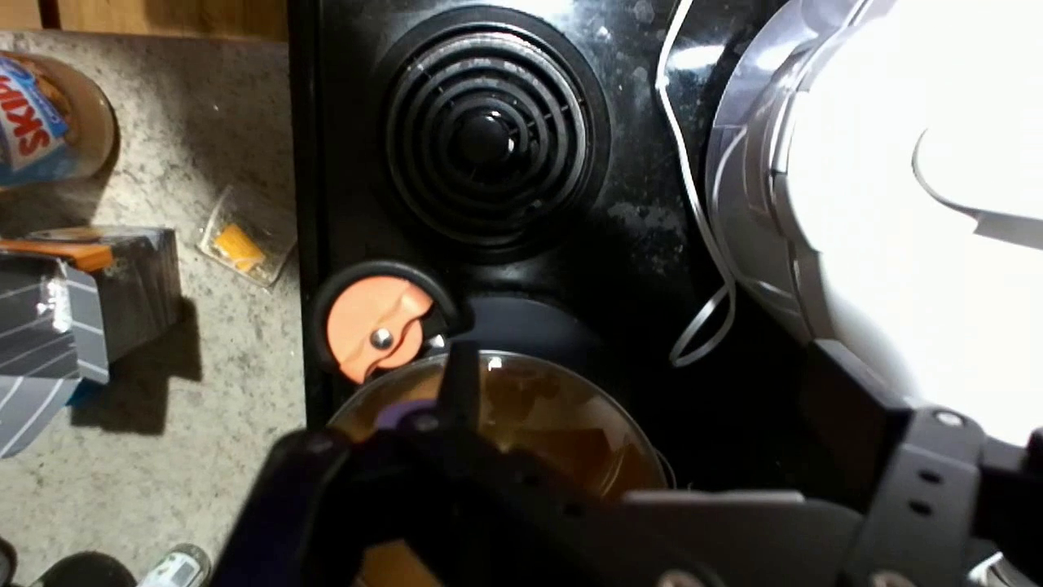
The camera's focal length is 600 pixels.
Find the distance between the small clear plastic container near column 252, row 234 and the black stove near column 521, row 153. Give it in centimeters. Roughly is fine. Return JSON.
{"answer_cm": 25}
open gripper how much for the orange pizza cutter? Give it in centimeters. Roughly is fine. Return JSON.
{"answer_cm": 8}
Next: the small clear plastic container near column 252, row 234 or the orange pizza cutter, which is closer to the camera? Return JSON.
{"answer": "orange pizza cutter"}
